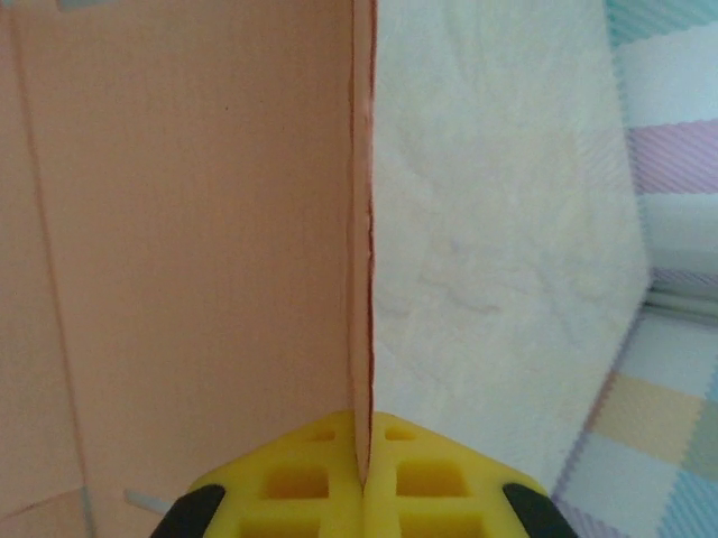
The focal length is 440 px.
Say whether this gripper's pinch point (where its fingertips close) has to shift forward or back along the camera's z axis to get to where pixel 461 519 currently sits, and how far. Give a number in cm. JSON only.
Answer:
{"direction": "back", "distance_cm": 3.5}

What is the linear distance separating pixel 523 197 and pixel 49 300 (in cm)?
28.5

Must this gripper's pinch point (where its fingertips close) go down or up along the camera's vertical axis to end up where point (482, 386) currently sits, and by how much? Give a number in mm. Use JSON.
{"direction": "down", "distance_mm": 48}

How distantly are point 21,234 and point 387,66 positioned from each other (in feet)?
0.546

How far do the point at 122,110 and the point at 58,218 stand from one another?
37mm

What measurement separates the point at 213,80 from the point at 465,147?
0.171 m

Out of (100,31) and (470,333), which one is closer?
(100,31)

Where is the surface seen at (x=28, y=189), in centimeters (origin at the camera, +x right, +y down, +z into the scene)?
(-9.4, -2.3, 12.5)

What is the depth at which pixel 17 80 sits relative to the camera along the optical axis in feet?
0.398

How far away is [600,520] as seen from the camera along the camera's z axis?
0.447m

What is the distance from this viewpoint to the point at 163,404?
0.486ft

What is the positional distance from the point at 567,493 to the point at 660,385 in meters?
0.169

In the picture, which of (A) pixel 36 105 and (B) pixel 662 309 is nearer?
(A) pixel 36 105

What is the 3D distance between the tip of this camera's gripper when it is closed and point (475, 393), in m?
0.239

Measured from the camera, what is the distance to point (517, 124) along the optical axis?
0.294 meters

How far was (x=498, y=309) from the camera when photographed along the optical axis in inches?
12.35

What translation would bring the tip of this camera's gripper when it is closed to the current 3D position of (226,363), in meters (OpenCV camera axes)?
(-0.044, -0.004, 0.053)

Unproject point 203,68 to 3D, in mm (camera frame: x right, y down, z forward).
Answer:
(-44, -59, 127)

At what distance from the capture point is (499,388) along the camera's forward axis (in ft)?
1.090

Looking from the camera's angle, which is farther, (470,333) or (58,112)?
(470,333)

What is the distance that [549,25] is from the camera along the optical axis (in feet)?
0.986

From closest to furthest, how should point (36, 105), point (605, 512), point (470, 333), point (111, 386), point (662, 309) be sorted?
point (36, 105) < point (111, 386) < point (470, 333) < point (605, 512) < point (662, 309)

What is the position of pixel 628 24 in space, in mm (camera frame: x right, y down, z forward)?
(235, -210, 372)

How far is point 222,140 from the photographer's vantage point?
5.18 inches

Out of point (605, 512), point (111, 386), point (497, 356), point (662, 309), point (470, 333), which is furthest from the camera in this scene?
point (662, 309)

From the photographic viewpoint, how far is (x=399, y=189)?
0.758 ft

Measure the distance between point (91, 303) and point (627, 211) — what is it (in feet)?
1.597
